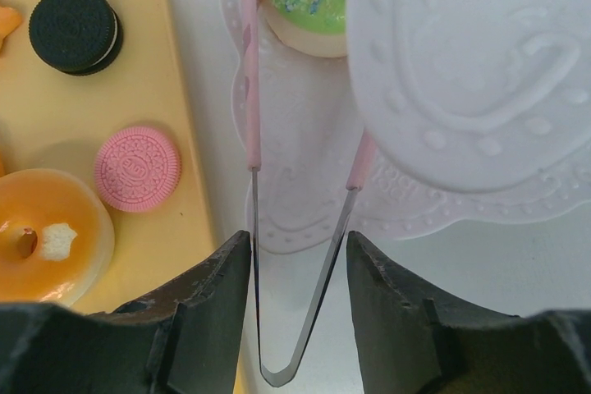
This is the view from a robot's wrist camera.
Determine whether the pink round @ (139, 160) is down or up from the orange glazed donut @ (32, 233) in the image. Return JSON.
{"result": "up"}
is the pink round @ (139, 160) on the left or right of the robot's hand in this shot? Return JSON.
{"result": "left"}
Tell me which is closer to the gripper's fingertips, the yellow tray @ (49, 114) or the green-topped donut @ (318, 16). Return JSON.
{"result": "green-topped donut"}
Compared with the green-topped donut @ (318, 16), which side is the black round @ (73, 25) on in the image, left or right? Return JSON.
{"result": "left"}
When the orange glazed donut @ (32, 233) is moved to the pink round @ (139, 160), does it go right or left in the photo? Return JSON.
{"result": "right"}
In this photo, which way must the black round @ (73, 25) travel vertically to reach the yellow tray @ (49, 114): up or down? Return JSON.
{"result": "down"}
